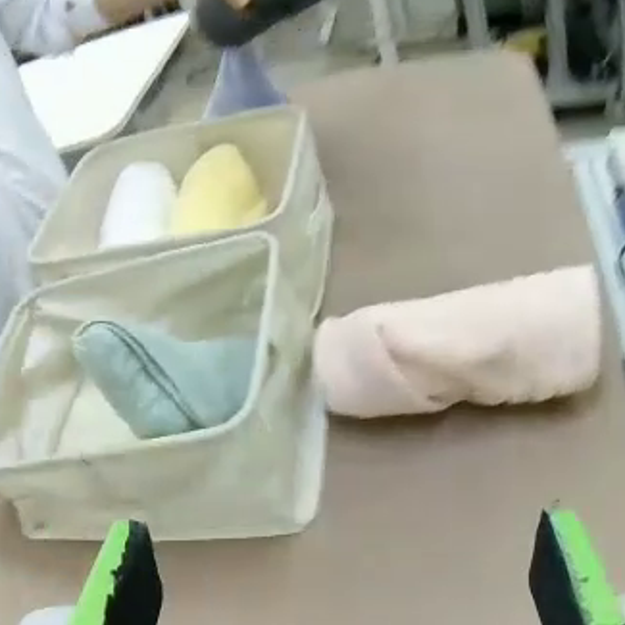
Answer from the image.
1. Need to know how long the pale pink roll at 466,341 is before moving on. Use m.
about 0.238 m
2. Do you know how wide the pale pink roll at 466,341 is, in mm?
about 91 mm
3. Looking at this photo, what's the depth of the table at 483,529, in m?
about 0.508 m
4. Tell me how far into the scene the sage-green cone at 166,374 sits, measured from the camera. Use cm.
about 48.2 cm
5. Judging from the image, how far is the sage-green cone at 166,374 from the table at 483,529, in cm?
about 26.3 cm
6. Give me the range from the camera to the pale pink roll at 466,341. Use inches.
about 21.1 in
